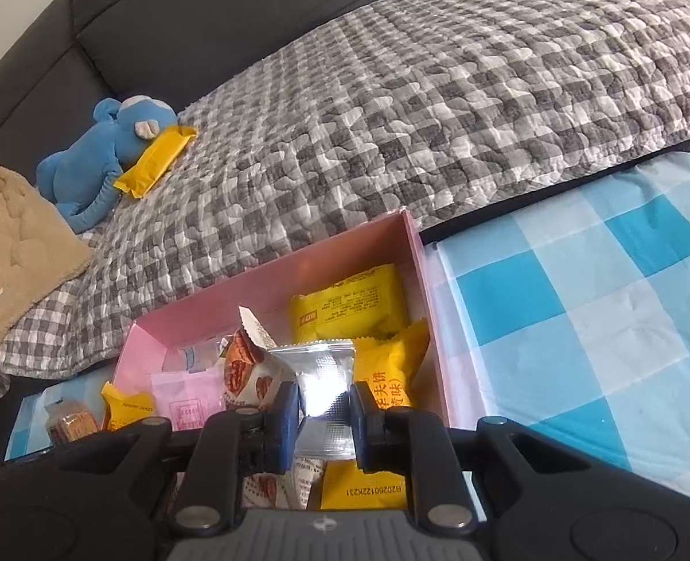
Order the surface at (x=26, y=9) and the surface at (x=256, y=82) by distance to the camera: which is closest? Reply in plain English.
Of the surface at (x=26, y=9) and the surface at (x=256, y=82), the camera is closer to the surface at (x=256, y=82).

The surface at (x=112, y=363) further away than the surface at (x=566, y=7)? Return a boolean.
true

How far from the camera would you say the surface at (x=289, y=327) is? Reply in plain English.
The photo places the surface at (x=289, y=327) at a depth of 30.6 centimetres.

